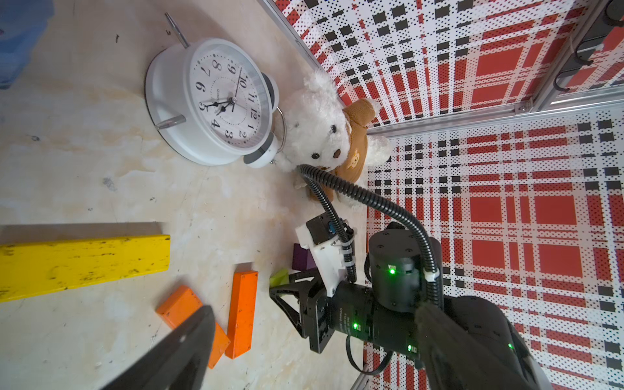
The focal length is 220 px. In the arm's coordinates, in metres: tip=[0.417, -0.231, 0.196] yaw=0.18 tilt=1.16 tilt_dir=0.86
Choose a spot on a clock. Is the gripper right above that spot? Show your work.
Clock: pixel (211, 99)
Spot straight below the gripper: (135, 277)
Gap right in the picture ~ 0.029 m
Gap up in the picture ~ 0.145 m
Picture right, in the arm's axes = (cos(yaw), sin(yaw)) = (cos(0.18), sin(0.18)) = (0.984, 0.179)
Picture up, in the arm's axes = (-sin(yaw), cos(yaw)) = (-0.179, 0.984)
Move = gap right * picture right + gap up * picture up = 0.029 * (0.984, 0.179) + 0.145 * (-0.179, 0.984) = (0.003, 0.148) m
Target = tip + move = (0.417, -0.231) + (0.003, 0.148) = (0.420, -0.083) m
Distance to move = sqrt(0.003**2 + 0.148**2) = 0.148 m
Lined up (within 0.02 m)? 0.148 >= 0.02, so no
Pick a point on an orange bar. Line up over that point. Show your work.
Orange bar: pixel (245, 279)
Spot straight below the gripper: (135, 277)
Gap right in the picture ~ 0.118 m
Gap up in the picture ~ -0.024 m
Picture right, in the arm's axes = (cos(yaw), sin(yaw)) = (cos(0.18), sin(0.18)) = (0.984, 0.179)
Picture up, in the arm's axes = (-sin(yaw), cos(yaw)) = (-0.179, 0.984)
Move = gap right * picture right + gap up * picture up = 0.118 * (0.984, 0.179) + (-0.024) * (-0.179, 0.984) = (0.120, -0.002) m
Target = tip + move = (0.417, -0.231) + (0.120, -0.002) = (0.537, -0.233) m
Distance to move = sqrt(0.120**2 + (-0.002)**2) = 0.120 m
Already lined up (within 0.02 m)? 0.120 >= 0.02, so no
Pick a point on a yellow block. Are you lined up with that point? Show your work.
Yellow block: pixel (98, 256)
Spot straight below the gripper: (135, 277)
Gap right in the picture ~ -0.024 m
Gap up in the picture ~ 0.018 m
Picture right, in the arm's axes = (cos(yaw), sin(yaw)) = (cos(0.18), sin(0.18)) = (0.984, 0.179)
Picture up, in the arm's axes = (-sin(yaw), cos(yaw)) = (-0.179, 0.984)
Move = gap right * picture right + gap up * picture up = -0.024 * (0.984, 0.179) + 0.018 * (-0.179, 0.984) = (-0.027, 0.013) m
Target = tip + move = (0.417, -0.231) + (-0.027, 0.013) = (0.390, -0.218) m
Distance to move = sqrt((-0.027)**2 + 0.013**2) = 0.030 m
Lined up (within 0.02 m)? 0.030 >= 0.02, so no
